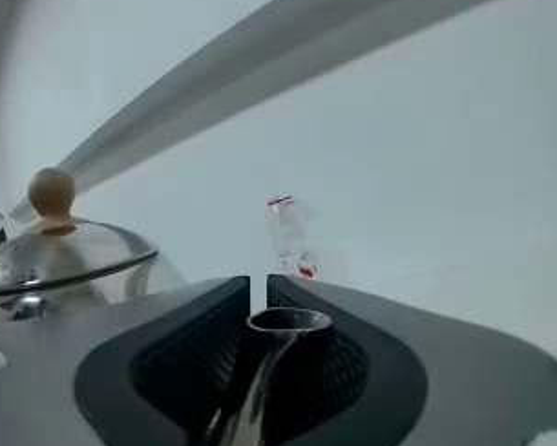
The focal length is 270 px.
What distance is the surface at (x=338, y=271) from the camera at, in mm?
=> 760 millimetres
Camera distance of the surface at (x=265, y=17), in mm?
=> 508 millimetres
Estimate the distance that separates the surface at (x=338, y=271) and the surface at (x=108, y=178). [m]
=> 1.087 metres
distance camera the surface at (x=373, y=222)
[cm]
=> 66.8 centimetres
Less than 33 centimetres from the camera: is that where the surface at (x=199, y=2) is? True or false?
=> False
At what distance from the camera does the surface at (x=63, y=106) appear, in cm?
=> 96.5 centimetres
